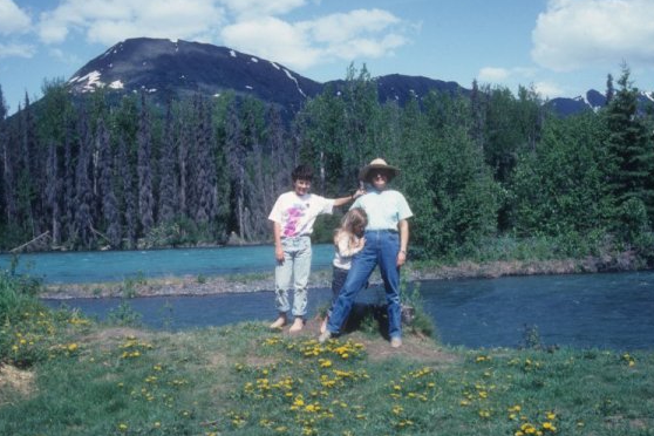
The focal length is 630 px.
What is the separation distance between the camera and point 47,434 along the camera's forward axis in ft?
21.0

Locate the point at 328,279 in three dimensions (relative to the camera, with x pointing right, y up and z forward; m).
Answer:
(0.09, -3.18, 32.70)

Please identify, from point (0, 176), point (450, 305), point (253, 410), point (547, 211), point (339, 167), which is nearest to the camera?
point (253, 410)

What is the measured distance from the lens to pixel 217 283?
32.6 metres

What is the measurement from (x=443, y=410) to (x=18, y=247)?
65263mm

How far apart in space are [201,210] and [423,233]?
4149 cm

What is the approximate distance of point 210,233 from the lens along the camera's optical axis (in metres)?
72.6

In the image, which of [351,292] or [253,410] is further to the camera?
[351,292]

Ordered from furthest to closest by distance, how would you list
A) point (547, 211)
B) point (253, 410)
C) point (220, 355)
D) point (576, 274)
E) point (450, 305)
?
point (547, 211)
point (576, 274)
point (450, 305)
point (220, 355)
point (253, 410)

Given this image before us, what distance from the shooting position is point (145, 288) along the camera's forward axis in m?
31.9

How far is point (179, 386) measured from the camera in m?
7.61

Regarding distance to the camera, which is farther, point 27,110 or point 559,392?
point 27,110

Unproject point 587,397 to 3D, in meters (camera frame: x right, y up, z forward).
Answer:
(2.76, -1.90, 6.69)

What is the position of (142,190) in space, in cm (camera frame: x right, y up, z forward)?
(-2161, 322, 7401)

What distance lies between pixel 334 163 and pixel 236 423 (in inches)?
2346

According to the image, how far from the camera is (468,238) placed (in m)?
38.6

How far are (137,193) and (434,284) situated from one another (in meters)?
50.7

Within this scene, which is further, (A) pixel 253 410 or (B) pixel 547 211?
(B) pixel 547 211

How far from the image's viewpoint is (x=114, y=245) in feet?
222

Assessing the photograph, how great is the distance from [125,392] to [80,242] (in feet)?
217

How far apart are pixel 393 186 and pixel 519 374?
35.6 m

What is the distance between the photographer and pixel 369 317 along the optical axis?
391 inches

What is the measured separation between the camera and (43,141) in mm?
78568
